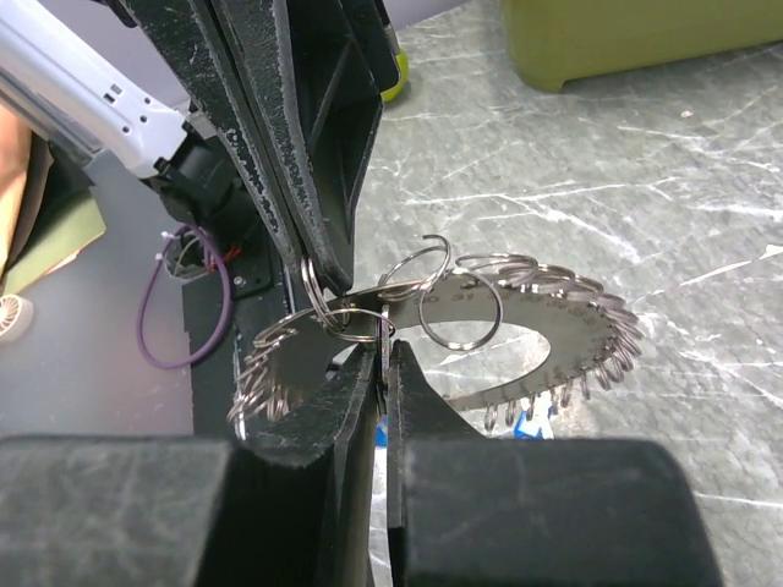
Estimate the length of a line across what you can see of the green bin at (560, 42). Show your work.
Real size: about 25.2 cm
Opposite edges: (507, 45), (750, 45)
Apparent size = 750 - 507 = 243 px
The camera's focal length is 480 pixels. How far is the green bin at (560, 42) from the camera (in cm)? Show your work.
Depth = focal length * real size / apparent size = 480 * 25.2 / 243 = 49.8 cm
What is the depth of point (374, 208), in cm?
55.8
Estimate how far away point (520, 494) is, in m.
0.031
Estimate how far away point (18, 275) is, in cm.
65.8
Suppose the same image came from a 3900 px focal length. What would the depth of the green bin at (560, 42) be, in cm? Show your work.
Depth = focal length * real size / apparent size = 3900 * 25.2 / 243 = 404.4 cm
